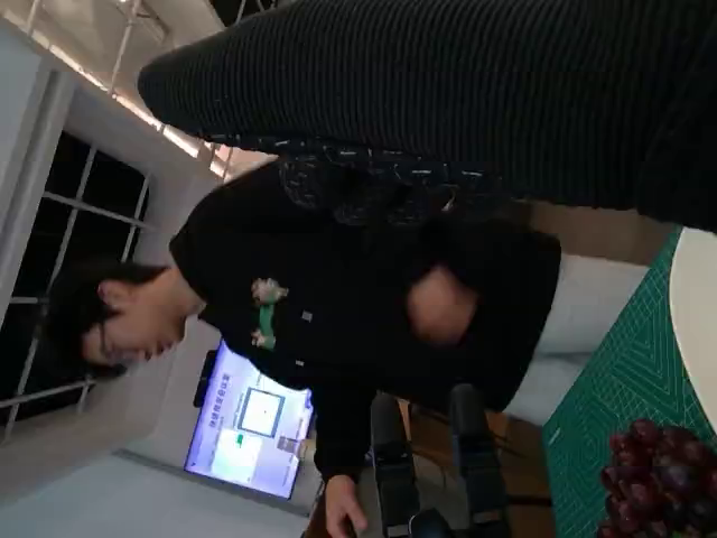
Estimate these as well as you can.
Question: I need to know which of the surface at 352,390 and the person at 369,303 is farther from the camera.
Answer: surface at 352,390

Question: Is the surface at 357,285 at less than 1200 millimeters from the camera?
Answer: yes

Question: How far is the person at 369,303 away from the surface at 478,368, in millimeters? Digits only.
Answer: 182

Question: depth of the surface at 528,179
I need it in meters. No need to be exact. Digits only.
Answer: 0.07

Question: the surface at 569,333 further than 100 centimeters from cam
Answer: no

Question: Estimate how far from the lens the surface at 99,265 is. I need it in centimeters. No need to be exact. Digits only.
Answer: 74

